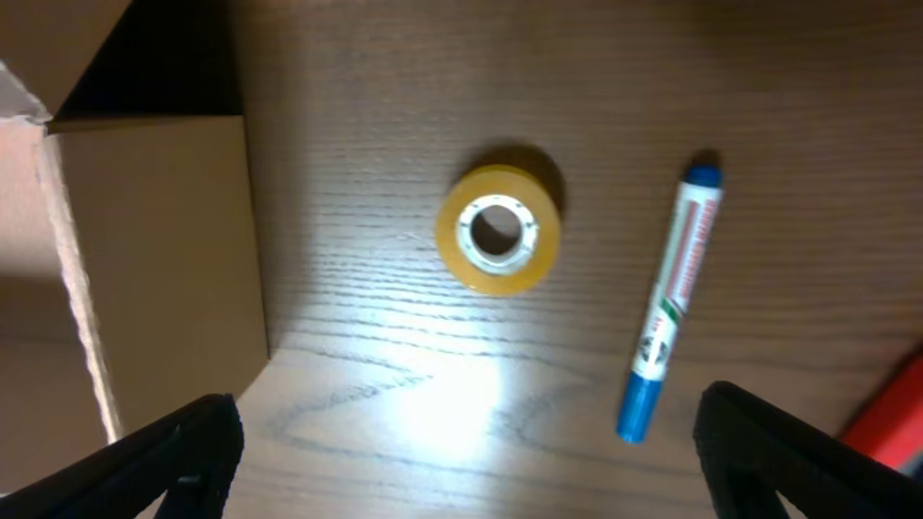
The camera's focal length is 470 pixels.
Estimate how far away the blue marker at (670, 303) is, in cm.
20.3
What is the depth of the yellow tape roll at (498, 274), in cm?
20.3
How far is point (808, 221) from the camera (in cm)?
20.4
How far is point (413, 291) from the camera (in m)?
0.23
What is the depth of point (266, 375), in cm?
26.2
